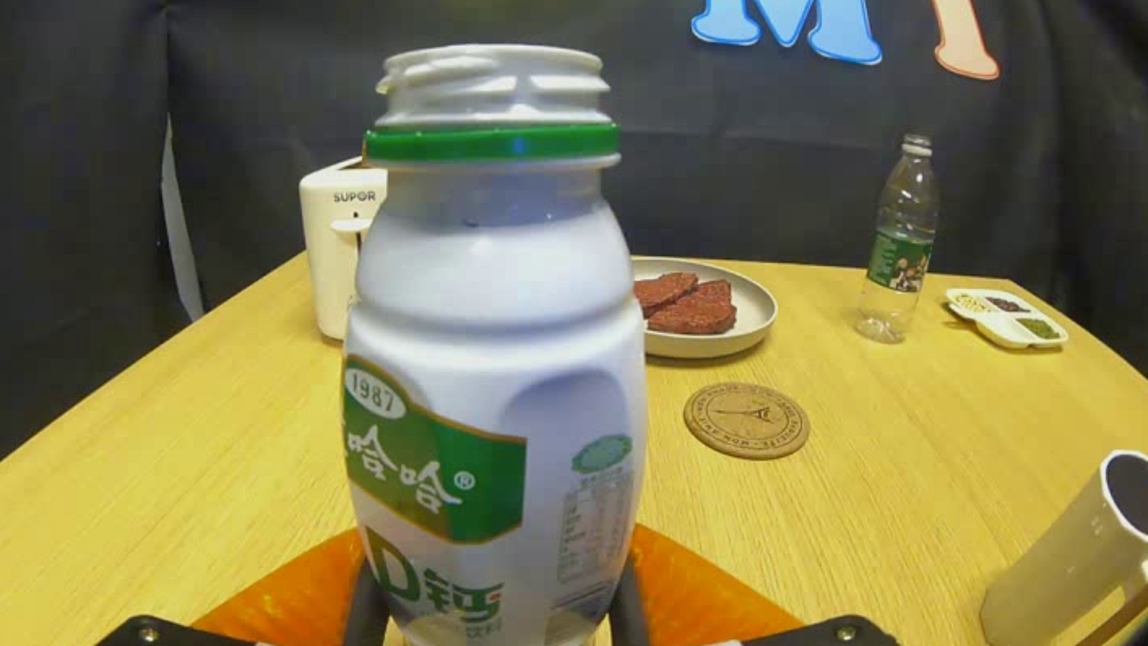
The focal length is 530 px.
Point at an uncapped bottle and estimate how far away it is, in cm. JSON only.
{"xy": [492, 375], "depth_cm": 7.1}
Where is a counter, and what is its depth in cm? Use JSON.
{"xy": [914, 489], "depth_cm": 23.4}
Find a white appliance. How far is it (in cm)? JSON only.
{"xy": [338, 245], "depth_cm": 38.4}
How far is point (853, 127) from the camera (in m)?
0.636
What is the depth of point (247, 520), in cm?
23.9
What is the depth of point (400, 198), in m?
0.076
